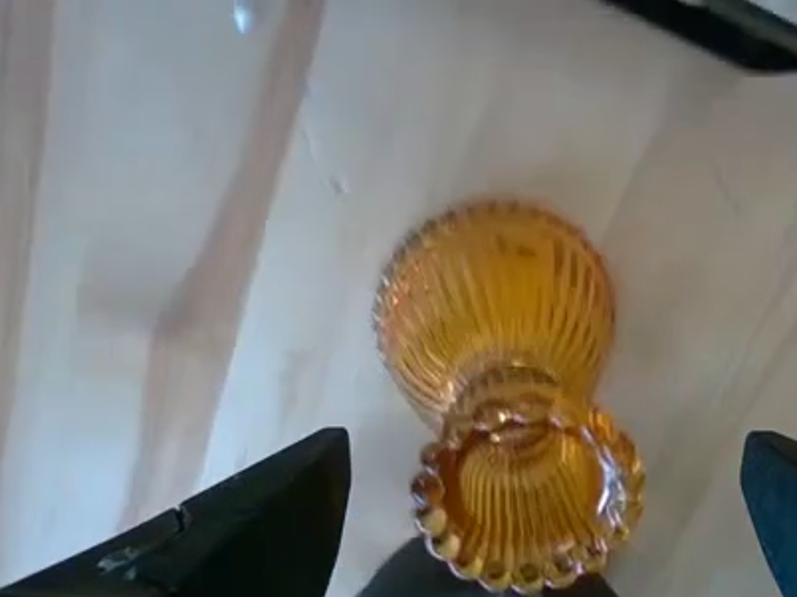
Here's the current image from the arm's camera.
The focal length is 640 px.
Aligning the claw with the amber bottle-shaped holder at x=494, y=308 in the tool frame takes 1.0 centimeters to the left and 1.7 centimeters up.
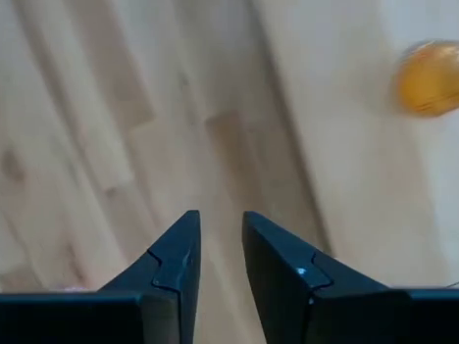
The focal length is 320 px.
Aligning the claw with the ribbed amber holder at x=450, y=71 in the tool frame takes 19.7 centimeters to the right and 4.0 centimeters up.
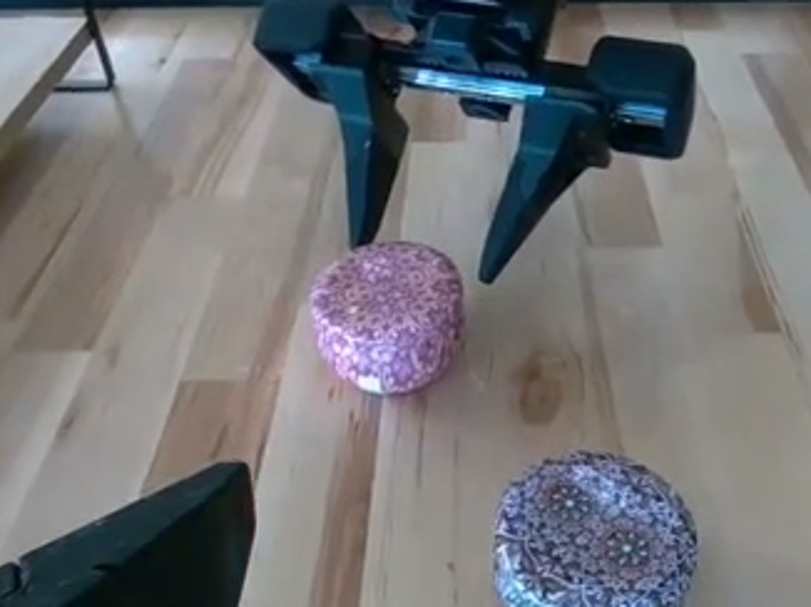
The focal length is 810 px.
Aligning the claw with the lilac patterned round holder at x=595, y=536 in the tool frame takes 2.6 centimeters to the right and 7.3 centimeters down.
